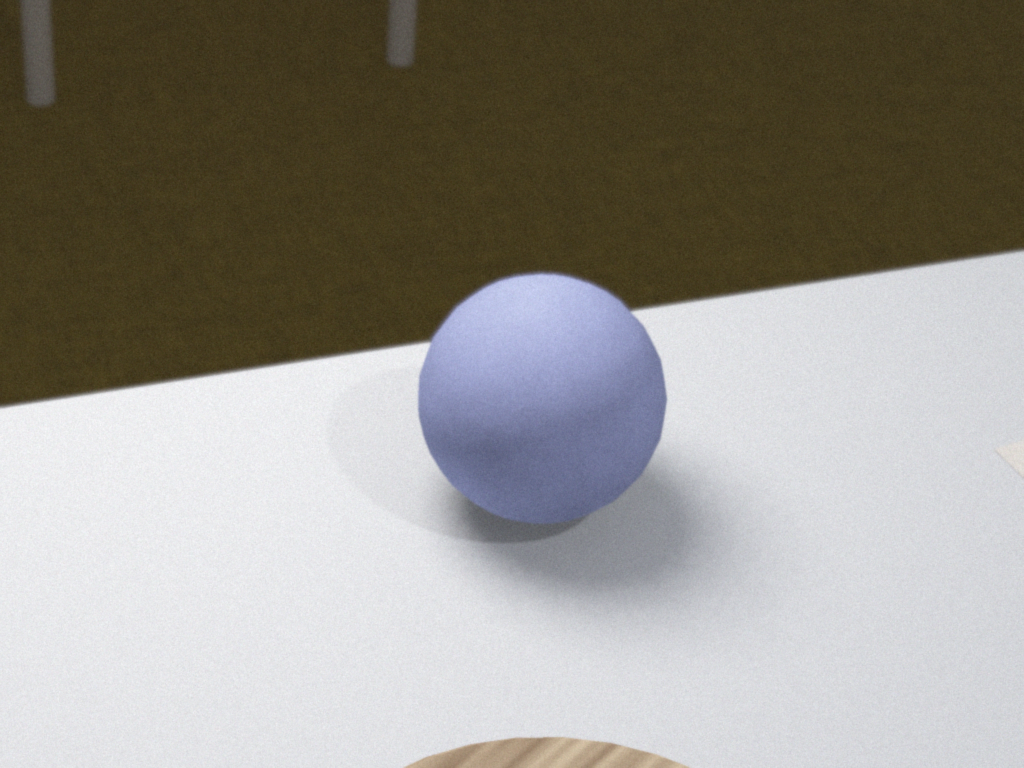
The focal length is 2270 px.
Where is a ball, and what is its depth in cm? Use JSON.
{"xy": [542, 398], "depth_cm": 49.0}
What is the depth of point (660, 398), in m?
0.508
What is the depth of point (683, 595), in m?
0.512
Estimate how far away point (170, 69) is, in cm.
236.1
